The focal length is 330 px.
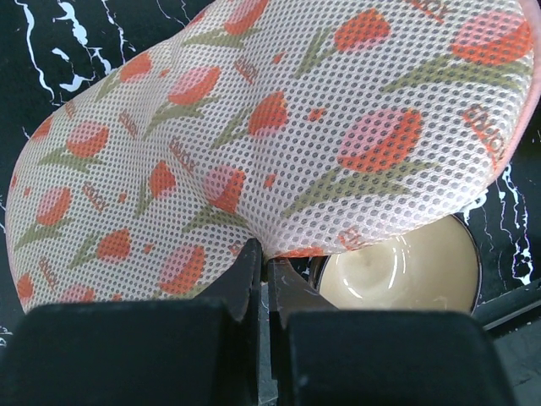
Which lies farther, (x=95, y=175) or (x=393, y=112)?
(x=95, y=175)

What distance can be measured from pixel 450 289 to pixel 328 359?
268mm

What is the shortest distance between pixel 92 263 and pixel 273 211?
0.387ft

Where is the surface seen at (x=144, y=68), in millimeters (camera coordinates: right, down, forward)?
(-74, -80, 191)

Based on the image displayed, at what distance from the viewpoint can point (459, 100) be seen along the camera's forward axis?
10.8cm

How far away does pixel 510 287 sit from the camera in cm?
33.0

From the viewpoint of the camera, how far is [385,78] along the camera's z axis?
11.8 cm

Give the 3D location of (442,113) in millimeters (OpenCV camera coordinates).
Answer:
(57, -31, 109)

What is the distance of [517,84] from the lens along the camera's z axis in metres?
0.106

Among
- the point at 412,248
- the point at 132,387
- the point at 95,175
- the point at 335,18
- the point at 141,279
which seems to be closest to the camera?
the point at 132,387

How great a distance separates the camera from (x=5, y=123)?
227 millimetres

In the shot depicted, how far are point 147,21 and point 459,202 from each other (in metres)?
0.235

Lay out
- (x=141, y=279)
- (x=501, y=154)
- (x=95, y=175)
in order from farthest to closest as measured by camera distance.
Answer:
(x=95, y=175) > (x=141, y=279) > (x=501, y=154)

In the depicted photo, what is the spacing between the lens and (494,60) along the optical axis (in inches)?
4.29

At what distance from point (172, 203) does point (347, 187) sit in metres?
0.090

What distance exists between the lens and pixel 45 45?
224mm

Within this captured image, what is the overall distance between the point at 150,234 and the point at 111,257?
2.8 cm

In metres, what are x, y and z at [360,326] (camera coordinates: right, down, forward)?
(0.009, 0.012, 0.033)

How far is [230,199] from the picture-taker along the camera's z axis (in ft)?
0.454

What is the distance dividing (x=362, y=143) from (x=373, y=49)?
0.128ft

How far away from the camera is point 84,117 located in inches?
7.80

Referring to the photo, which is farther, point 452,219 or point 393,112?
point 452,219

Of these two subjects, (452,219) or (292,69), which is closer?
(292,69)
